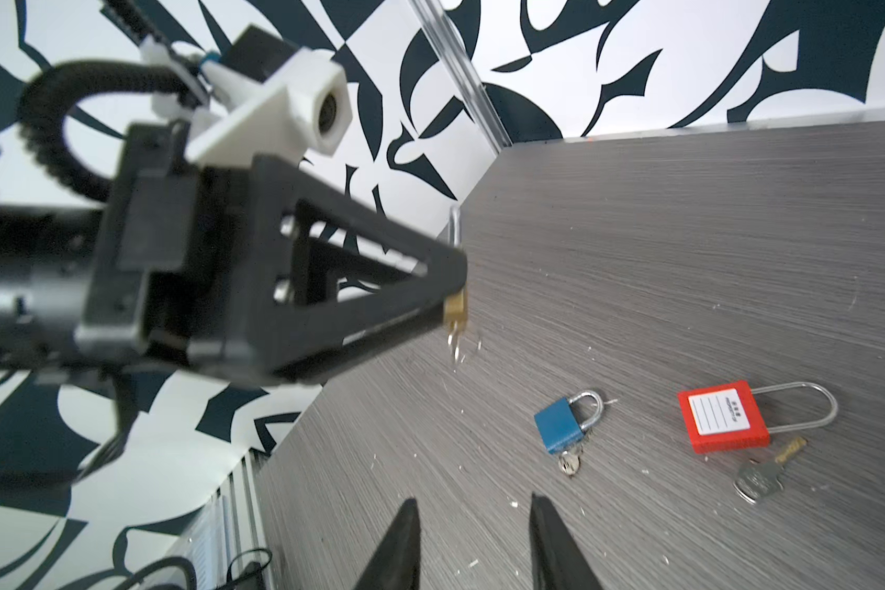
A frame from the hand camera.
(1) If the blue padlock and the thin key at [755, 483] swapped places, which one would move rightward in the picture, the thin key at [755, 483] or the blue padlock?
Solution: the blue padlock
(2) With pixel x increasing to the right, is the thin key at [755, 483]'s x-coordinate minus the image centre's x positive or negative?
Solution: positive
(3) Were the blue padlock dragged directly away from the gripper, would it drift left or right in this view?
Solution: right
